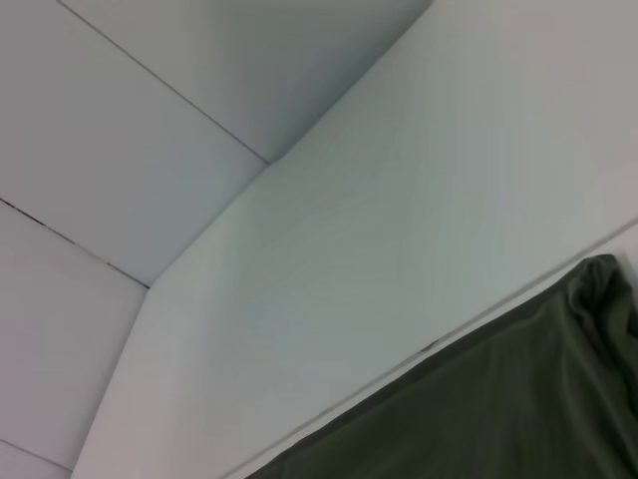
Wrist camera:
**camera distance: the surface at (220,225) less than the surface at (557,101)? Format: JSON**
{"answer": false}

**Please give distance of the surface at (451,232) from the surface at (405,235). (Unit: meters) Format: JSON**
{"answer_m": 0.060}

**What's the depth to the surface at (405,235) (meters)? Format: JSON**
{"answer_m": 0.515}

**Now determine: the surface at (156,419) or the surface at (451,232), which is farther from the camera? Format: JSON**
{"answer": "surface at (156,419)"}

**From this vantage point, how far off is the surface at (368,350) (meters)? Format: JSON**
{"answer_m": 0.458}

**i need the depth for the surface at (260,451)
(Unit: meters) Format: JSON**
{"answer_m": 0.498}

